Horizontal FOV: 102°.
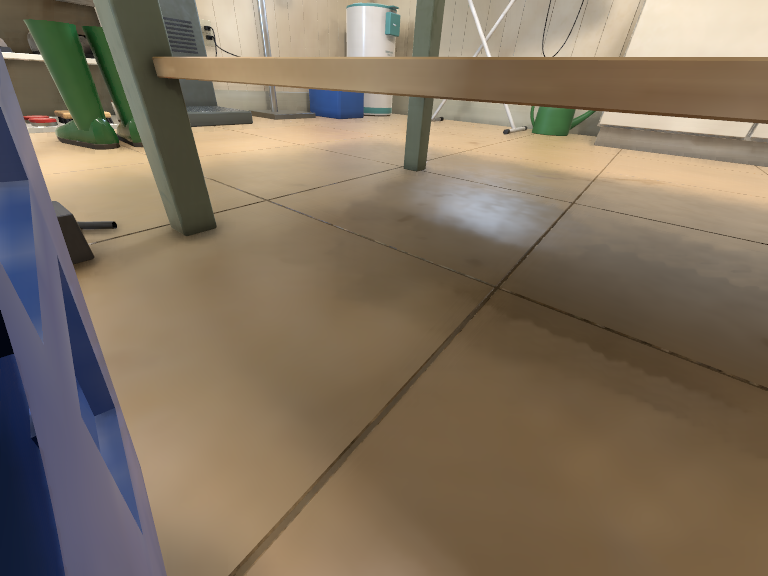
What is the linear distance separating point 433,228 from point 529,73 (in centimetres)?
39.1

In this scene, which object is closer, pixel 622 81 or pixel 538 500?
pixel 622 81

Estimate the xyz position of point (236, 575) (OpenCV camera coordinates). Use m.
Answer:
(-0.073, 0.142, 0.153)

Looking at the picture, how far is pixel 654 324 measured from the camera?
340 millimetres

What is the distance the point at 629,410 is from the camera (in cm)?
24.5

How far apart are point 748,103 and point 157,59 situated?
502mm

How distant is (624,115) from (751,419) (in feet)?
5.56

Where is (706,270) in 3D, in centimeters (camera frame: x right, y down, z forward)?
(47.5, -2.6, 45.7)

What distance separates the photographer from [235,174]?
77.8 centimetres

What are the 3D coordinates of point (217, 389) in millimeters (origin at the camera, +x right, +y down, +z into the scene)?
(-130, 79, 242)

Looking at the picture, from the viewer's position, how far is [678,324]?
343 mm

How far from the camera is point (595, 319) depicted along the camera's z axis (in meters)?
0.34

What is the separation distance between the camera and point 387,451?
0.682 feet

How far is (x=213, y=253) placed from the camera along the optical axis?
427 millimetres

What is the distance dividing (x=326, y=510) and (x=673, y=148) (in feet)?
6.56

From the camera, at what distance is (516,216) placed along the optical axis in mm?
617

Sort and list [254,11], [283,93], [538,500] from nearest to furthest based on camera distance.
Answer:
1. [538,500]
2. [254,11]
3. [283,93]

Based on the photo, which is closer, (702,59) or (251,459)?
(702,59)

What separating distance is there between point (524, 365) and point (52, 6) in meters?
2.15

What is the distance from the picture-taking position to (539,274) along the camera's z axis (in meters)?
0.42

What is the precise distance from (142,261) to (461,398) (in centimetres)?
42.1

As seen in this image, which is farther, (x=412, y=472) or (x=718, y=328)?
(x=718, y=328)

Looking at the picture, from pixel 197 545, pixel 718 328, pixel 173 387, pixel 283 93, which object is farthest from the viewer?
pixel 283 93
